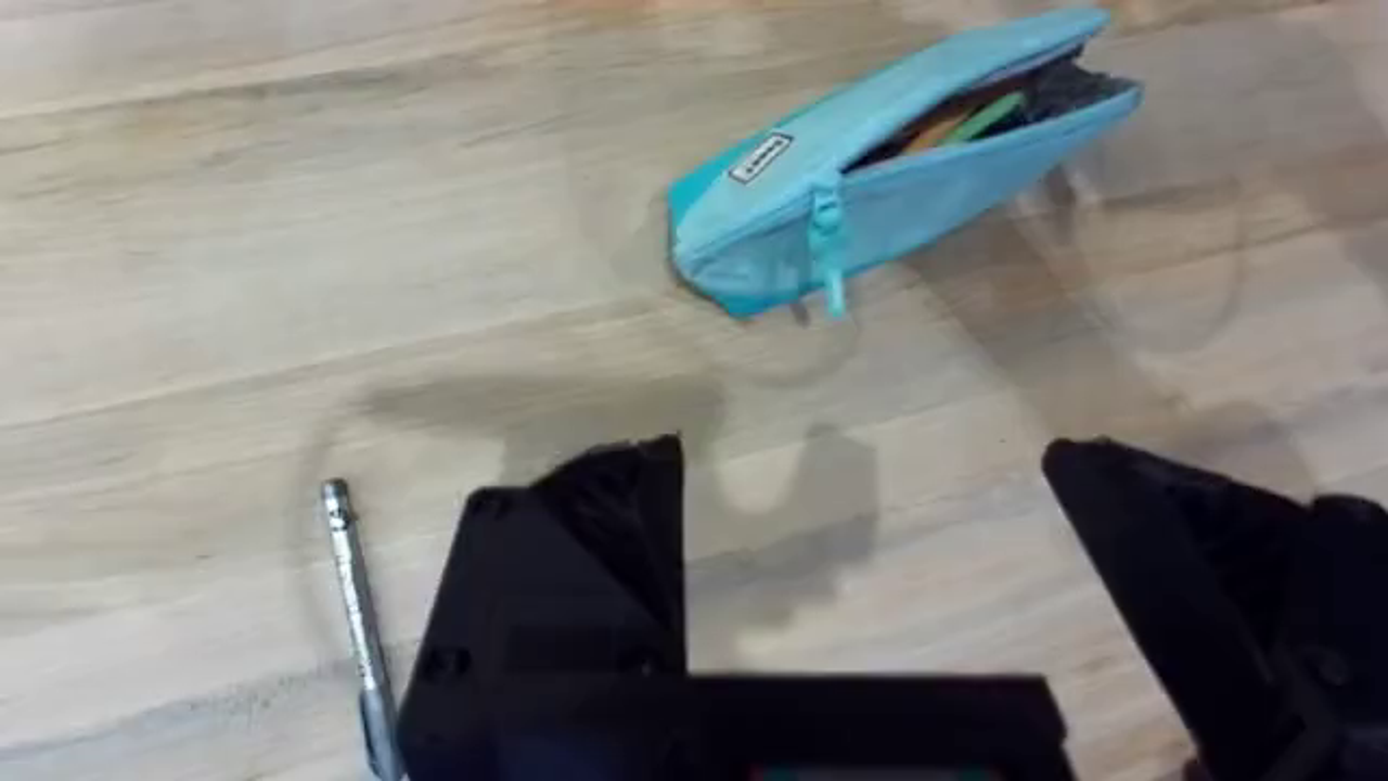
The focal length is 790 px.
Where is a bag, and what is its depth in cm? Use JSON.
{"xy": [890, 176], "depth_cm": 33.3}
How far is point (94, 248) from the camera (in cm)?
36.1
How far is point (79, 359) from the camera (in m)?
0.36
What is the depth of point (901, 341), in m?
0.43
